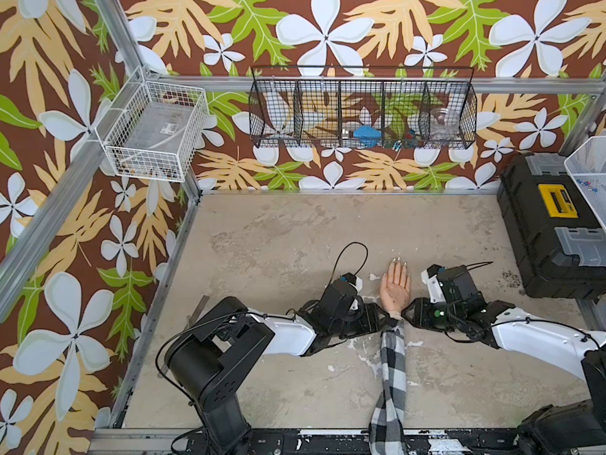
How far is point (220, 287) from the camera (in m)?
1.006
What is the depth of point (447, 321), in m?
0.762
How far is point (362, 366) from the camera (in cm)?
87.5
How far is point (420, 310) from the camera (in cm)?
79.3
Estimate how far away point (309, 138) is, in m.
1.108
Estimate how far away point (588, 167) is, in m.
1.053
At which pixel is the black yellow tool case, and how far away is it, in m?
(561, 249), 0.869 m
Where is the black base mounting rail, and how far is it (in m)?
(241, 451), 0.658 m
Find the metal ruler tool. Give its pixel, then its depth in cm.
(192, 319), 95.0 cm
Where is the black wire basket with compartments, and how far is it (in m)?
(328, 107), 1.002 m
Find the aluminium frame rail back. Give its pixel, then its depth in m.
(226, 84), 0.937 m
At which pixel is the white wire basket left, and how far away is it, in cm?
(152, 130), 86.9 cm
